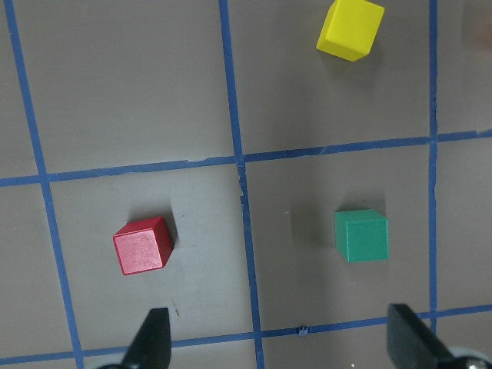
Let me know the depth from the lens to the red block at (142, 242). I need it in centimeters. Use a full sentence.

The red block at (142, 242) lies at roughly 40 cm from the camera.

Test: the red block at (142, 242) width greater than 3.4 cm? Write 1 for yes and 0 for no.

1

